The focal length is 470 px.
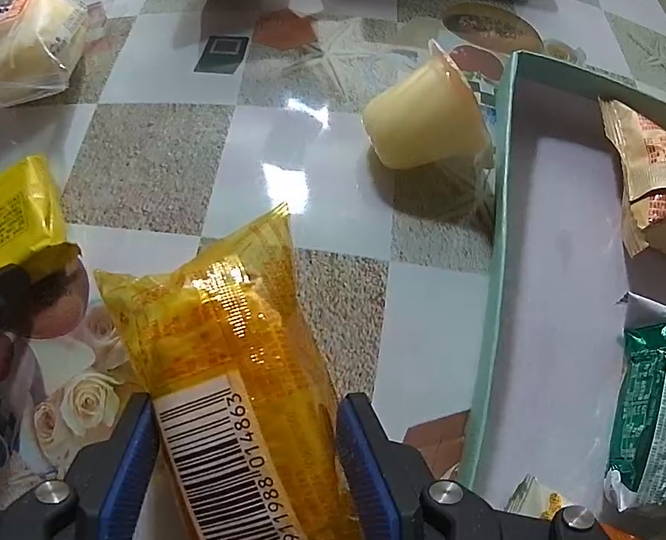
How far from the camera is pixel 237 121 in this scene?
0.590 ft

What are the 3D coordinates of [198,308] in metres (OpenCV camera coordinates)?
(-0.032, 0.009, 0.107)

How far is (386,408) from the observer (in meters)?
0.143

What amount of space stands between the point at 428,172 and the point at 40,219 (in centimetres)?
14.6

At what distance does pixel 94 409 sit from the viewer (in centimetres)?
13.9

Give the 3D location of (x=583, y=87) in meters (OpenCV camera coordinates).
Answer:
(0.107, -0.074, 0.162)

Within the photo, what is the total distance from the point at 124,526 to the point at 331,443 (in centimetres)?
5.2

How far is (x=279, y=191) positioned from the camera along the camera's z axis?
0.168 meters

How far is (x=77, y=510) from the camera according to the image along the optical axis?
0.209ft

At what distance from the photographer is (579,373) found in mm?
146

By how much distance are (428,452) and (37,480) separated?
13.6cm

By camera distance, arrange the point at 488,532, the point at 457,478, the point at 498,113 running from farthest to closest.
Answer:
the point at 498,113
the point at 457,478
the point at 488,532

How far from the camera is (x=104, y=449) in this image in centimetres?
8.2

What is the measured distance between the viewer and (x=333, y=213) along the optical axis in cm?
16.6

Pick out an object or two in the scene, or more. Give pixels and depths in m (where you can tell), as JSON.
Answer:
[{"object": "orange see-through snack packet", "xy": [235, 354]}, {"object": "teal-rimmed tray", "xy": [498, 242], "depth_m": 0.138}, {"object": "jelly cup", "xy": [424, 121], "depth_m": 0.147}]

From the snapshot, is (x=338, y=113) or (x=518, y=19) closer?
(x=338, y=113)

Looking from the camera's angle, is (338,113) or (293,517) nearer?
(293,517)

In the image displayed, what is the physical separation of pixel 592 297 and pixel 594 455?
0.057 metres
